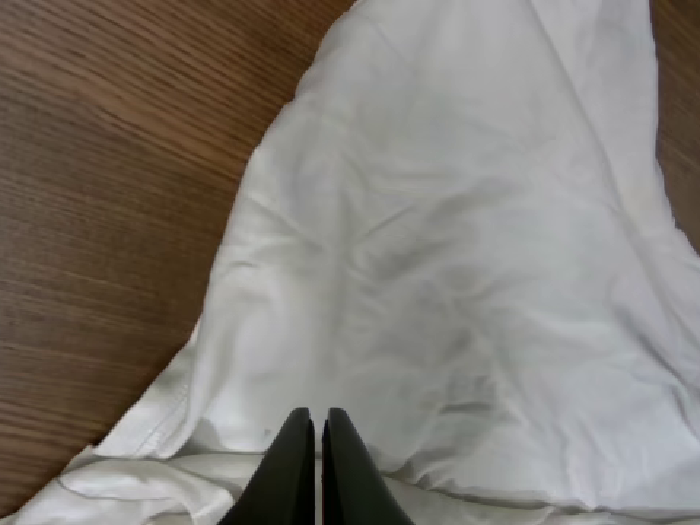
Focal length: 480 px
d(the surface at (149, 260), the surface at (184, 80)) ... 0.068 meters
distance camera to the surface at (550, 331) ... 0.271 meters
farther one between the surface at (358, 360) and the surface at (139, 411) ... the surface at (358, 360)
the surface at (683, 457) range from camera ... 0.367 meters
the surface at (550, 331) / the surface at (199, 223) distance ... 0.200 meters
